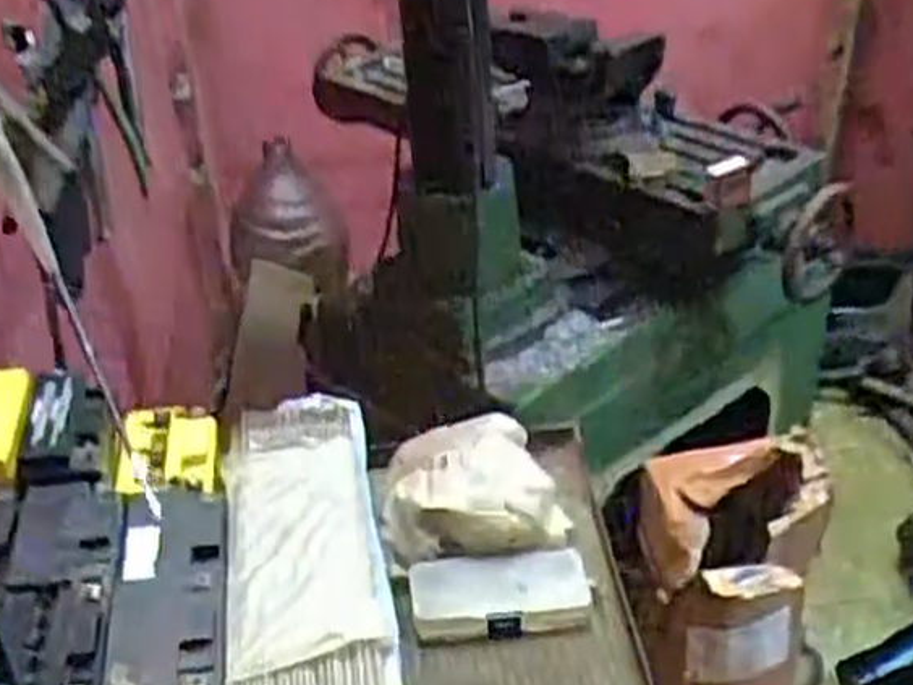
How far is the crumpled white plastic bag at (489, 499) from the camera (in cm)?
96.6
